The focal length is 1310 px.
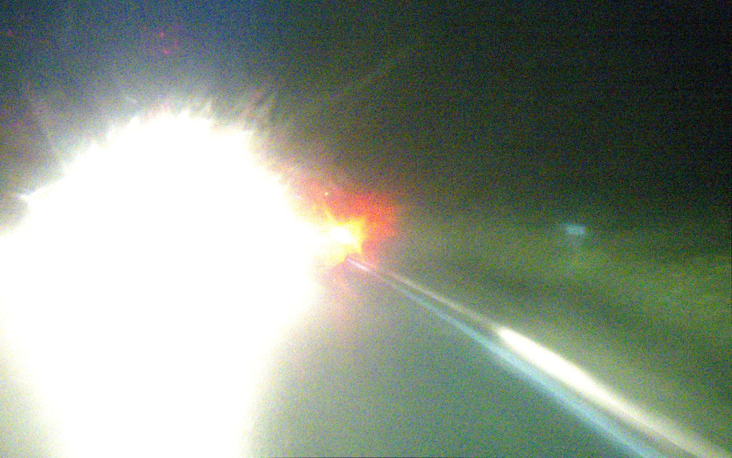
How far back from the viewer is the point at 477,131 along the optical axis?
46.6 m

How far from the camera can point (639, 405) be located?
922cm

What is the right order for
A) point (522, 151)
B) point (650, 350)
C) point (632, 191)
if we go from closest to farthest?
point (650, 350), point (632, 191), point (522, 151)

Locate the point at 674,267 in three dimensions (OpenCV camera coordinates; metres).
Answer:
(3.96, 0.55, 16.61)

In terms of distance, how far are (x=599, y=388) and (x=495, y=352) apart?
3.90 m

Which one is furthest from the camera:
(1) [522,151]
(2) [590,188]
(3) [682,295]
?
(1) [522,151]

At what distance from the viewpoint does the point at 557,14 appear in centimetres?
3757

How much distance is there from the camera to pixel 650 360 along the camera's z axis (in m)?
10.6

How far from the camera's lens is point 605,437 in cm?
875

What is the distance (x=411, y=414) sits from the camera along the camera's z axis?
30.8ft

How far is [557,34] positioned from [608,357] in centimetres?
2698

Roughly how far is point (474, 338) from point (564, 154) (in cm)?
1964

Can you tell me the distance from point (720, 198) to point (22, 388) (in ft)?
51.1

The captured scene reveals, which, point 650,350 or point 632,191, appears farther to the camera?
point 632,191

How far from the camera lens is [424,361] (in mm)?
12806

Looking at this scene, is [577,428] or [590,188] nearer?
[577,428]

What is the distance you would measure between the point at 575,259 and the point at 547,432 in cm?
1333

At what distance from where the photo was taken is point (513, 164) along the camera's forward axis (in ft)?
133

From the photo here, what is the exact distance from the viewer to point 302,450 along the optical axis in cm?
804

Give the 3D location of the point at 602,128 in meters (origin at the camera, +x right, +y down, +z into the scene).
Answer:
(6.28, -2.50, 34.34)

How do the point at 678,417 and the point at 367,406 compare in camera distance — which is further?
the point at 367,406

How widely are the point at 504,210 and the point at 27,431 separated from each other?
3368 cm

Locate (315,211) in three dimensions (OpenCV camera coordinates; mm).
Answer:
(-860, -222, 23201)
